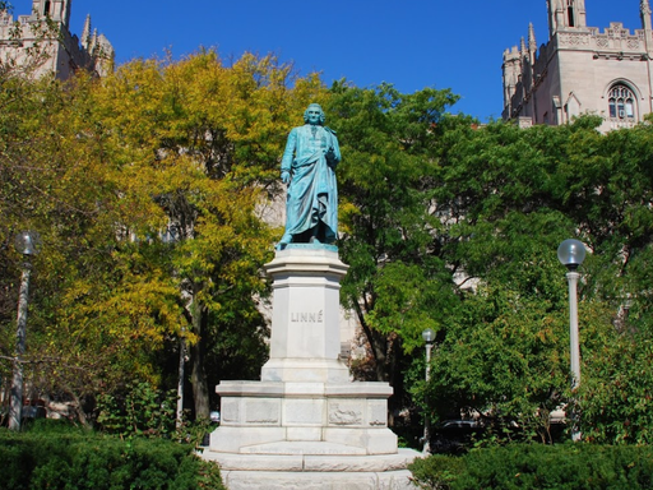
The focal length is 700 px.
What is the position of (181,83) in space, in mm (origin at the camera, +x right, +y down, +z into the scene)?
(-4677, -5212, 22646)

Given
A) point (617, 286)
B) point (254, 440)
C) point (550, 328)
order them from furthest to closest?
point (617, 286)
point (550, 328)
point (254, 440)

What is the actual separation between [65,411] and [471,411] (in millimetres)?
20816

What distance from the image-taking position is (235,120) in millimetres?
22204

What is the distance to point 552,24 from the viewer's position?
53984 millimetres

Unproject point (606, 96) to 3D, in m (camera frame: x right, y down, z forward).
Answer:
(20.56, -10.92, 52.25)

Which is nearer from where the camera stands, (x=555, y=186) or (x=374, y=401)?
(x=374, y=401)

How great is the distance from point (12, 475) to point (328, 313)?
205 inches

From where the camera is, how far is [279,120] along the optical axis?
23064mm

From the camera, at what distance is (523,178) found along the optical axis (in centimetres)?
2560

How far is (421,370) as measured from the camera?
78.4 feet

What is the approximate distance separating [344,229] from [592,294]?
8081 millimetres

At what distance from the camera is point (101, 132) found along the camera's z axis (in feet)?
71.3

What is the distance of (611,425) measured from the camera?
37.6ft

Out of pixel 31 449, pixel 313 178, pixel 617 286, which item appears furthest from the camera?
pixel 617 286

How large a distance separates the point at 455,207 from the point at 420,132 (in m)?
3.33

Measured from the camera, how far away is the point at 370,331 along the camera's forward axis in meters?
26.8

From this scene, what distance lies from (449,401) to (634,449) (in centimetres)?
1208

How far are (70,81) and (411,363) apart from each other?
17.2m

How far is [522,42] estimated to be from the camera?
67333mm

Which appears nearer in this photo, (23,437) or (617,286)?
(23,437)

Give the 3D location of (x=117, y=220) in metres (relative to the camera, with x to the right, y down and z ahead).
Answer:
(-5.61, -0.67, 18.81)

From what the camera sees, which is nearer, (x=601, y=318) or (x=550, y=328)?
(x=550, y=328)
